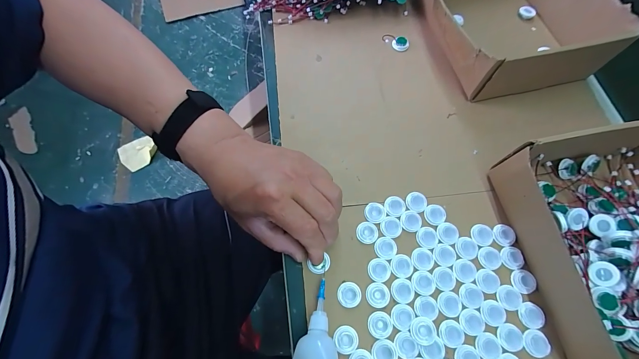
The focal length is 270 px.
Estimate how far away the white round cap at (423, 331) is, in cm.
25.3
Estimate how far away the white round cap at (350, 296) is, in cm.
26.7
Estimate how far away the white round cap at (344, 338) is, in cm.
25.2
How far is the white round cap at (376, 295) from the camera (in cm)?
26.7
